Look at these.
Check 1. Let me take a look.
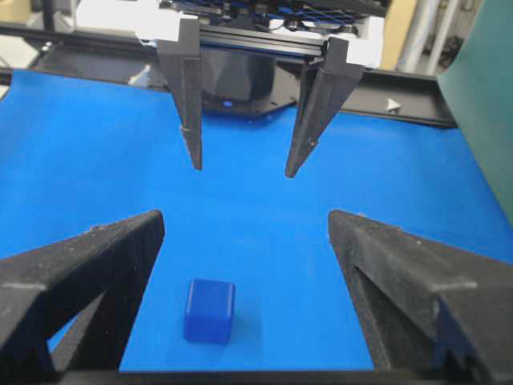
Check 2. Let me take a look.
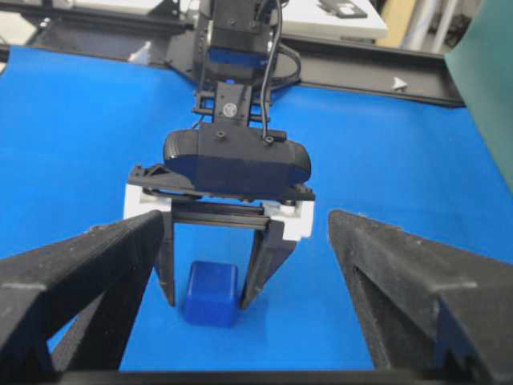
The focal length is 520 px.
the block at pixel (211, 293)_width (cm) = 4.2
